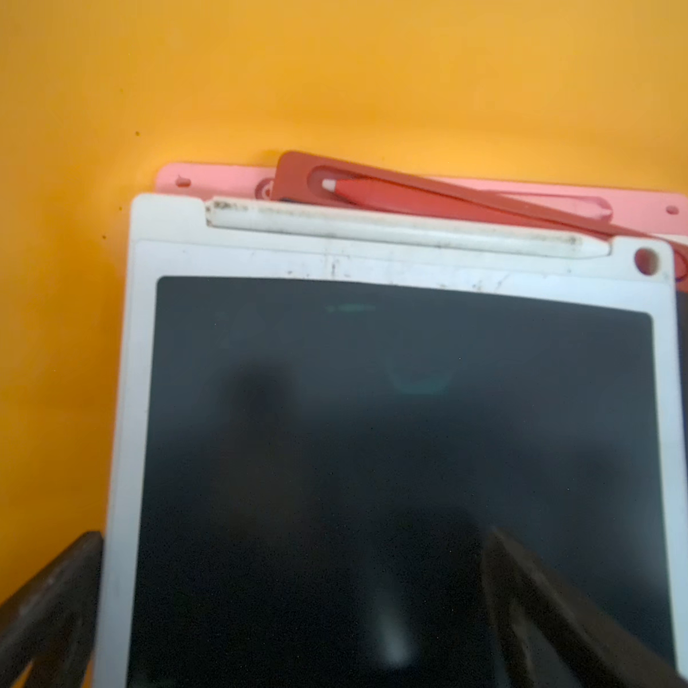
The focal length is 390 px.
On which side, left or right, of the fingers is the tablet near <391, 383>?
right
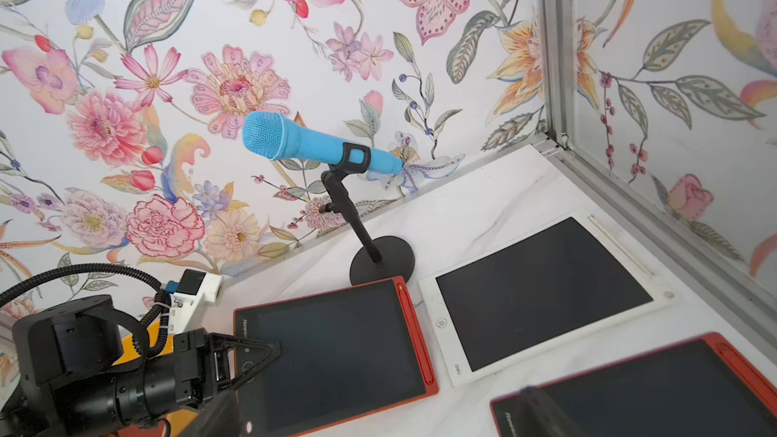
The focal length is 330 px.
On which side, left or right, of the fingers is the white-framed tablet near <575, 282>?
right
